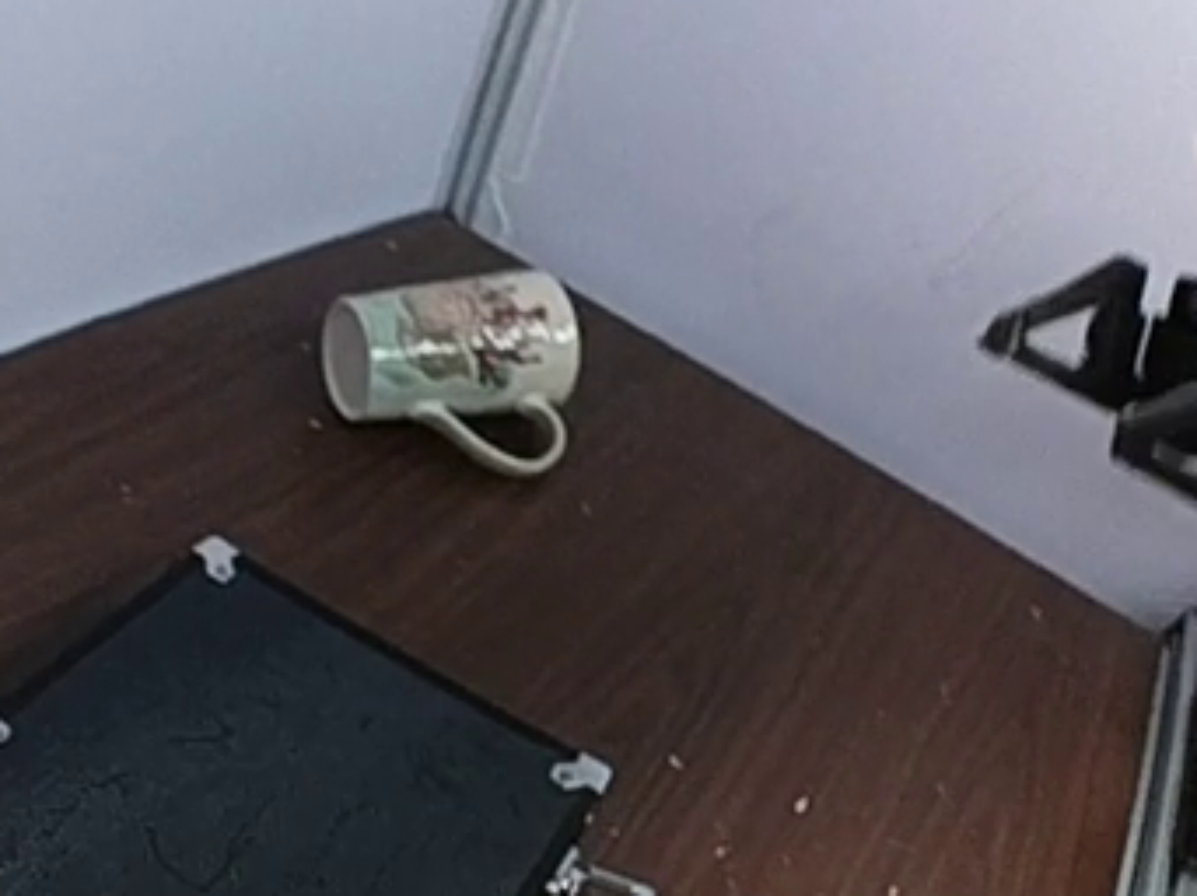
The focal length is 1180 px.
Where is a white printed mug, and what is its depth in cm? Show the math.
Pixel: (439, 355)
Edge pixels: (327, 376), (575, 376)
Size in the image = 575 - 327 = 248 px
Actual size ≈ 15.4 cm
Distance = focal length · actual size / size in the image = 1180 · 15.4 / 248 = 73.3 cm
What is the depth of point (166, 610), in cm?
44.9
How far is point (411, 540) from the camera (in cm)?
63.8
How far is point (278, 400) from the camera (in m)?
0.70
